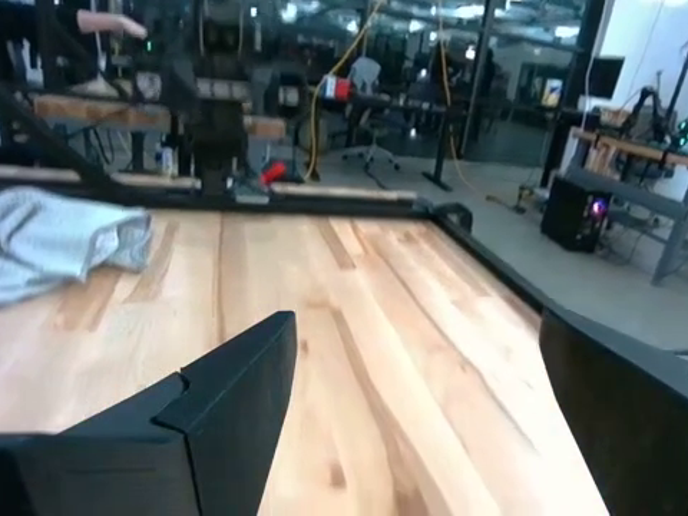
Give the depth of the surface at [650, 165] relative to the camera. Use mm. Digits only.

3299

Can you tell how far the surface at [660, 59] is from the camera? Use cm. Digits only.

373.4

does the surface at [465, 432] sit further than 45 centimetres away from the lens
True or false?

false

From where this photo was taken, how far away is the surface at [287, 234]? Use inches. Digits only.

27.0

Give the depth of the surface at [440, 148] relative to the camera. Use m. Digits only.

4.884

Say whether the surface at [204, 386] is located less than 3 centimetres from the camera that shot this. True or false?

false

